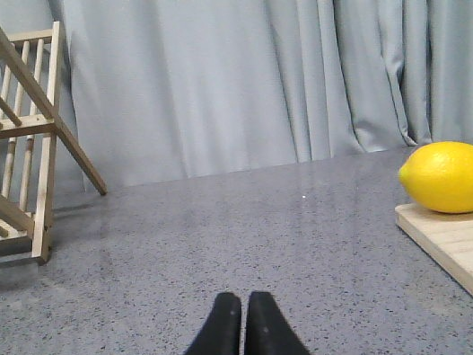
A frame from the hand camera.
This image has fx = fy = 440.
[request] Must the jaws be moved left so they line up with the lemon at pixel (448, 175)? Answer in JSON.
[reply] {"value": false}
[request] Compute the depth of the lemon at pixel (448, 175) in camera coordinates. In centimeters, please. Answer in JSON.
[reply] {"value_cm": 37.5}
